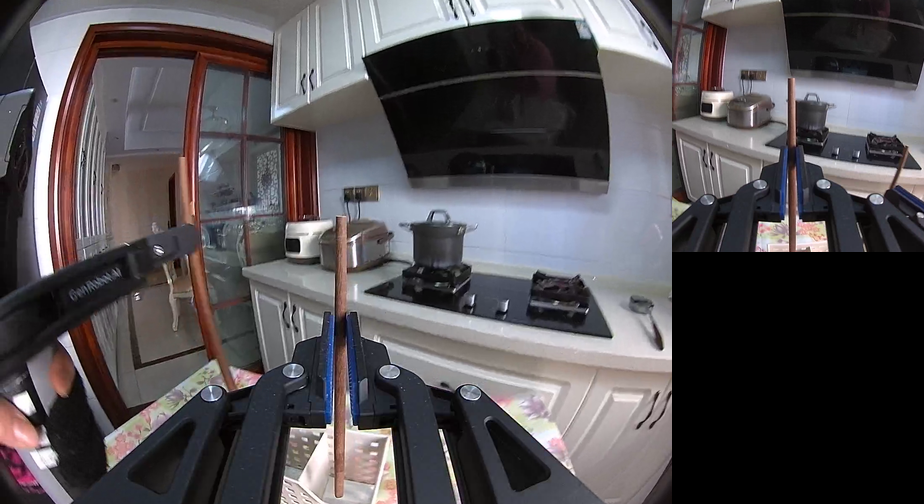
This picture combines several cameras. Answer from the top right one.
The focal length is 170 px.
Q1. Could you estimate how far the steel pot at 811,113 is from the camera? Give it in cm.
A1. Approx. 92 cm

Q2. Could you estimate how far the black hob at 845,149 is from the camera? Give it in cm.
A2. Approx. 89 cm

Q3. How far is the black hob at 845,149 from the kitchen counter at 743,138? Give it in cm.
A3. Approx. 56 cm

